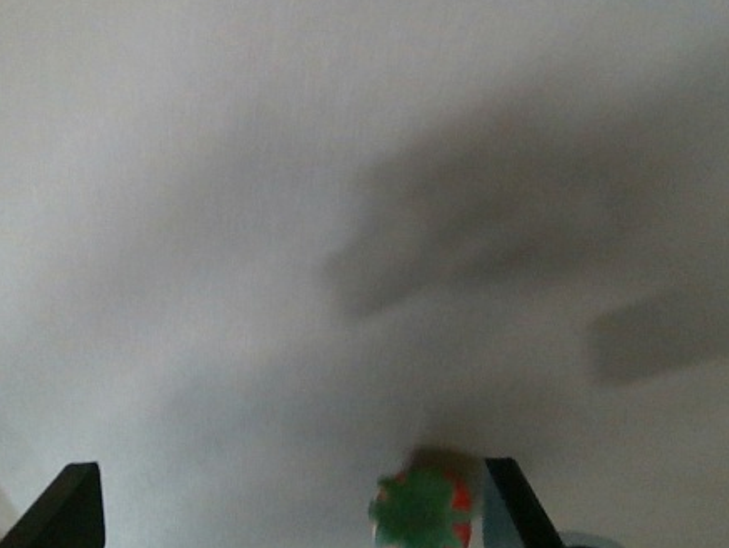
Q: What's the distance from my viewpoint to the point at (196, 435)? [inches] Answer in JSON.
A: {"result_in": 9.8}
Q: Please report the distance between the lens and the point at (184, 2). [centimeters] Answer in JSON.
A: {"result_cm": 17.0}
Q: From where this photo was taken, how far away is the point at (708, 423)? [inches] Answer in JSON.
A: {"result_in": 7.1}
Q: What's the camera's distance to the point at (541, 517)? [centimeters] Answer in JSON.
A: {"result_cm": 12.4}
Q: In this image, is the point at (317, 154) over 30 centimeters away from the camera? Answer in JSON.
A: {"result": false}
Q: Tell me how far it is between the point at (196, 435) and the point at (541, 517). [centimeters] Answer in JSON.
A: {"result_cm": 15.8}
